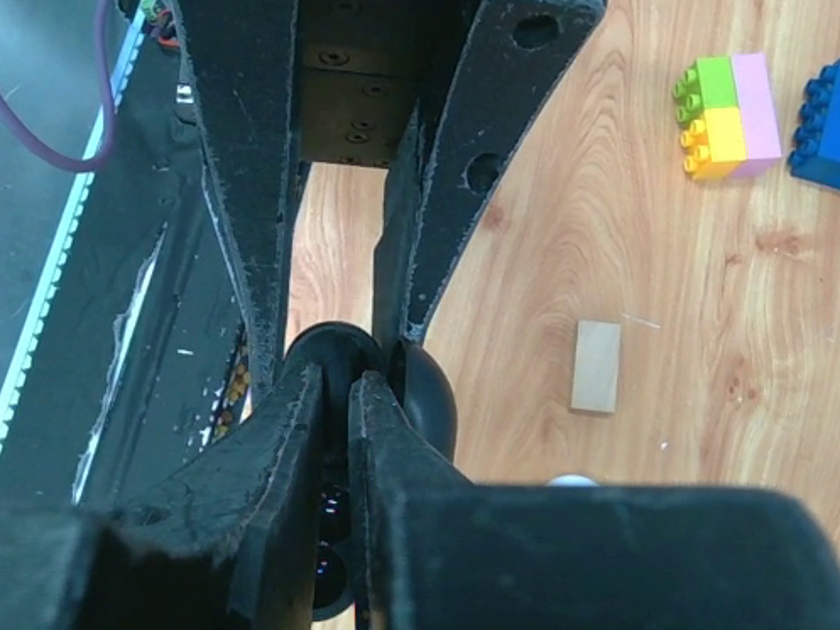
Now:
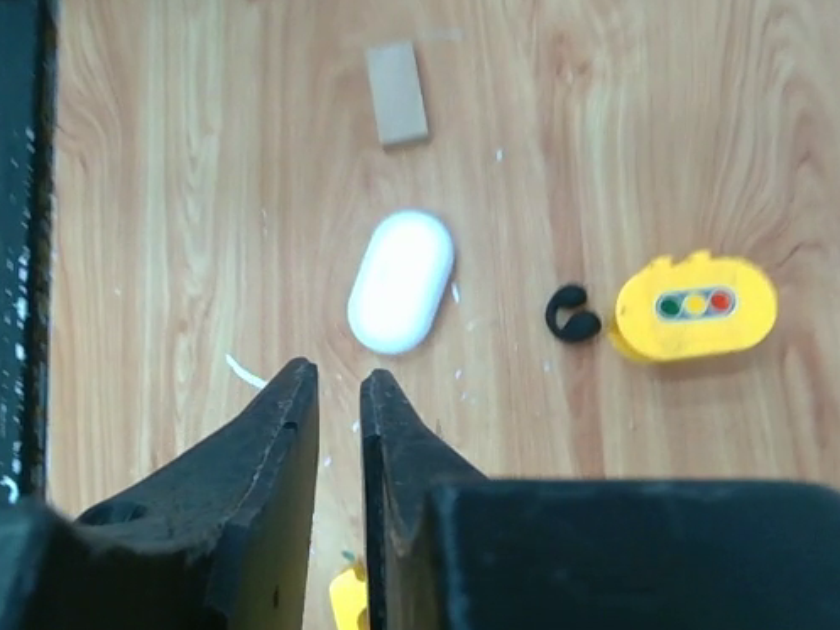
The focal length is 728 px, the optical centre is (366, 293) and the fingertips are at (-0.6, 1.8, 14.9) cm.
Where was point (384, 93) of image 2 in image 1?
[586, 362]
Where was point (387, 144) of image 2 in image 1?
[576, 408]
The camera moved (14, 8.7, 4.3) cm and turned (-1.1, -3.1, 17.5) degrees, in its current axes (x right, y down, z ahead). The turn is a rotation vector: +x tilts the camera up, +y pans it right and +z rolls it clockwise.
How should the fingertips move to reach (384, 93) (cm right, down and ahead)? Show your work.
In image 1: (586, 362)
Lens distortion: small
With the camera's turn undone = (586, 362) rotated by (1.1, 3.1, -17.5) degrees = (638, 273)
Parallax in x = 638 - 384 = 254 px
Pixels from centre = 638 - 366 = 272 px
Depth = (focal length × move right - pixels from centre × move ahead) / parallax = (728 × 14 - 272 × 4.3) / 254 = (10192 - 1169.6) / 254 = 9022.4 / 254 = 35.5 cm
Right of the camera = (x - centre x) × depth / focal length = (384 - 366) × 35.5 / 728 = 0.9 cm
Down from the camera = (y - centre y) × depth / focal length = (93 - 293) × 35.5 / 728 = -9.8 cm
Offset = (right, down, depth) - fingertips = (0.9, -9.8, 35.5) - (-0.6, 1.8, 14.9) = (1.5, -11.6, 20.6) cm
Is that point where the fingertips would close? no
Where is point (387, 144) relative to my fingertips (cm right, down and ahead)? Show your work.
In image 1: (576, 408)
Lens distortion: small
With the camera's turn undone = (576, 408) rotated by (1.1, 3.1, -17.5) degrees = (642, 320)
Parallax in x = 642 - 387 = 255 px
Pixels from centre = 642 - 366 = 276 px
Depth = (focal length × move right - pixels from centre × move ahead) / parallax = (728 × 14 - 276 × 4.3) / 255 = (10192 - 1186.8) / 255 = 9005.2 / 255 = 35.3 cm
Right of the camera = (x - centre x) × depth / focal length = (387 - 366) × 35.3 / 728 = 1.0 cm
Down from the camera = (y - centre y) × depth / focal length = (144 - 293) × 35.3 / 728 = -7.2 cm
Offset = (right, down, depth) - fingertips = (1.0, -7.2, 35.3) - (-0.6, 1.8, 14.9) = (1.6, -9.0, 20.4) cm
Is that point where the fingertips would close? no
